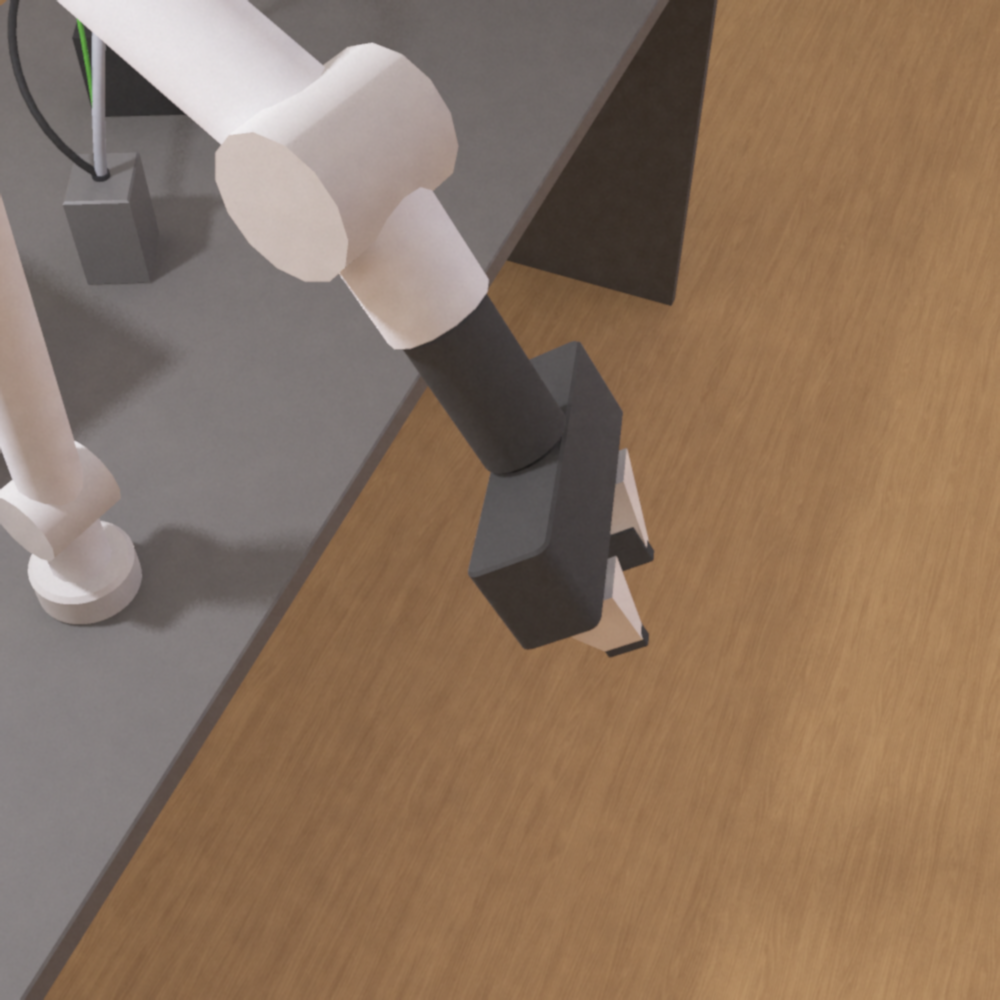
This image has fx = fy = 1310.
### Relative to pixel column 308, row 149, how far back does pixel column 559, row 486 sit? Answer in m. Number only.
0.07

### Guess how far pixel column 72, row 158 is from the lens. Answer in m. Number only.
1.18

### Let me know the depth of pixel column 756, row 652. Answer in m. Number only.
1.85

